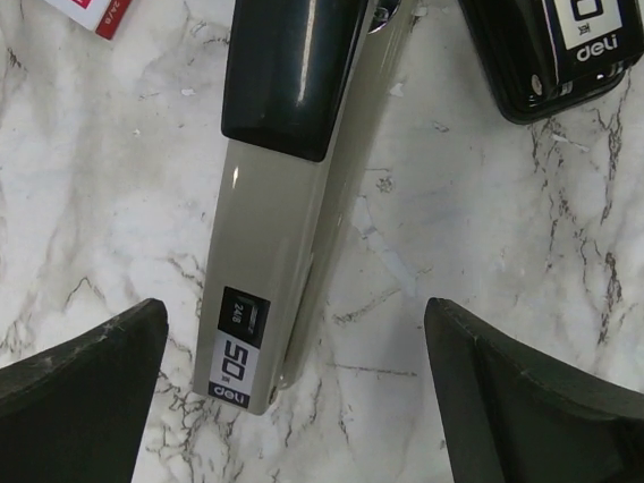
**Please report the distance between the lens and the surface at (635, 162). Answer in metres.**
Estimated at 0.153 metres.

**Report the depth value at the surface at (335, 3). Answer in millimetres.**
About 103 millimetres.

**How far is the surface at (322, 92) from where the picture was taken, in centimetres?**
Around 10.6 centimetres.

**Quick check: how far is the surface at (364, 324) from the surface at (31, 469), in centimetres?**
The distance is about 11.3 centimetres.

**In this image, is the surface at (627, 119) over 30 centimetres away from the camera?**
No

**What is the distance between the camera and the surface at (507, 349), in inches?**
About 4.0 inches from the camera.

